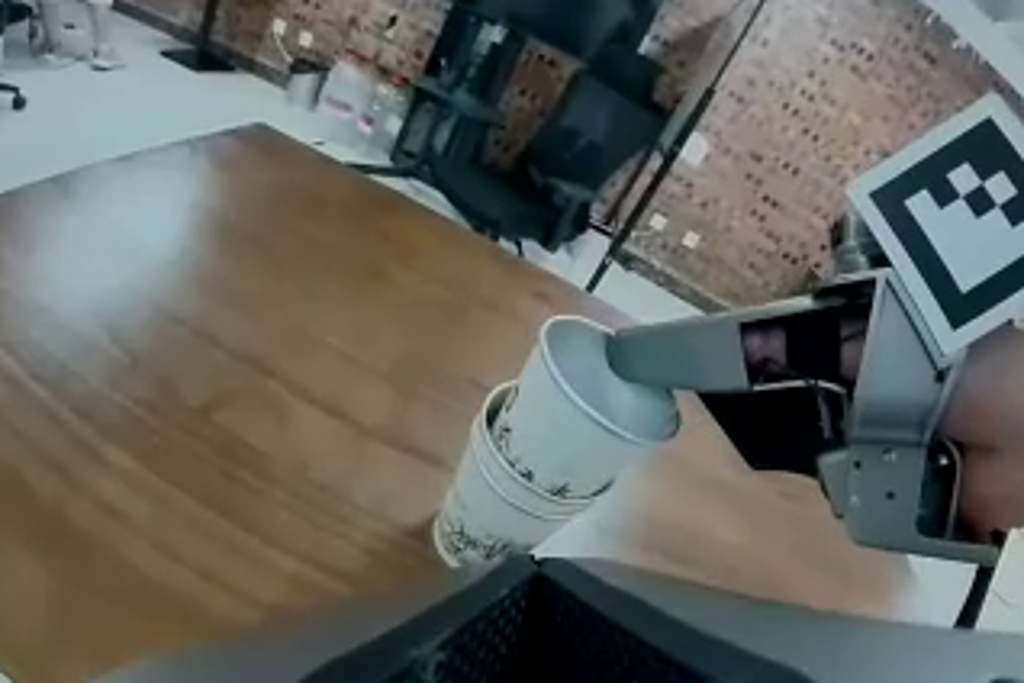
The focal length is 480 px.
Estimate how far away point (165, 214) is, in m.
0.370
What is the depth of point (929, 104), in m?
2.486
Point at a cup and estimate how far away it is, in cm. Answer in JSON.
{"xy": [574, 423], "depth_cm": 17.7}
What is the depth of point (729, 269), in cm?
314.0
